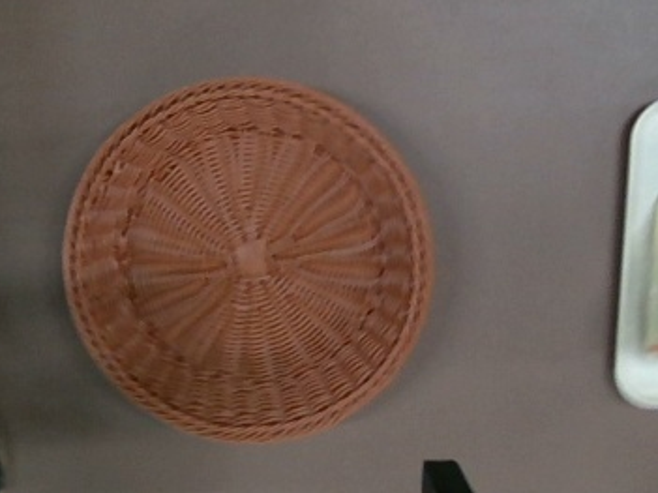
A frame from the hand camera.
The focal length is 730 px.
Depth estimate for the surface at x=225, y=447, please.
66.0 cm
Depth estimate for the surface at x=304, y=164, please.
59.7 cm
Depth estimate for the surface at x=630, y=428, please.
65.7 cm
